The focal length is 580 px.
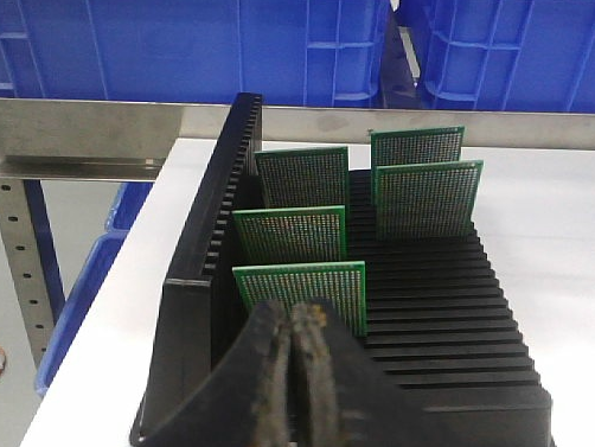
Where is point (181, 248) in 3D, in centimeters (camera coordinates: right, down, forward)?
(-5.4, 1.2, 27.0)

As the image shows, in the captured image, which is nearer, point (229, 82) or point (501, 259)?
point (501, 259)

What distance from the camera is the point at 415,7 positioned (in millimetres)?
682

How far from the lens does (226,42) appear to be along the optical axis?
0.542 meters

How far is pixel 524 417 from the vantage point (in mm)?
273

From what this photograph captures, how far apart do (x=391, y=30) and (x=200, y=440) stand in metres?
0.727

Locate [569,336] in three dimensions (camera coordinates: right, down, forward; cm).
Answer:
(16.7, 6.9, 36.6)

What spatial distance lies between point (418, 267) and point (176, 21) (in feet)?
1.077

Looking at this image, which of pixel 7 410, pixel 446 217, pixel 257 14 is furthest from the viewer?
pixel 7 410

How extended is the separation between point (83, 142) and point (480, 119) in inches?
15.89

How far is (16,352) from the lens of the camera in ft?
4.210

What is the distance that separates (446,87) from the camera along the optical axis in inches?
22.49

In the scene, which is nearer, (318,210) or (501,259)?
(318,210)

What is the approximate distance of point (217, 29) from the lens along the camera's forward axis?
0.534 meters

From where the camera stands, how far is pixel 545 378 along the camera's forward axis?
33.5cm

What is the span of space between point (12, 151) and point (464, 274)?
1.593ft

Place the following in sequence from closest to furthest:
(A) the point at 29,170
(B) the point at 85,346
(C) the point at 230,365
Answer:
1. (C) the point at 230,365
2. (B) the point at 85,346
3. (A) the point at 29,170

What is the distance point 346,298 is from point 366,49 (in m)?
0.334

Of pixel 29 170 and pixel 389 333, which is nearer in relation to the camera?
pixel 389 333

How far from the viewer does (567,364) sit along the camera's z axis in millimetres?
345

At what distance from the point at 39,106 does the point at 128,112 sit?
0.088m

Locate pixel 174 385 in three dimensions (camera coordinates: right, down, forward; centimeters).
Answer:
(-5.6, 7.4, 26.7)

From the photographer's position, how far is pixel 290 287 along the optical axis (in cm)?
27.3
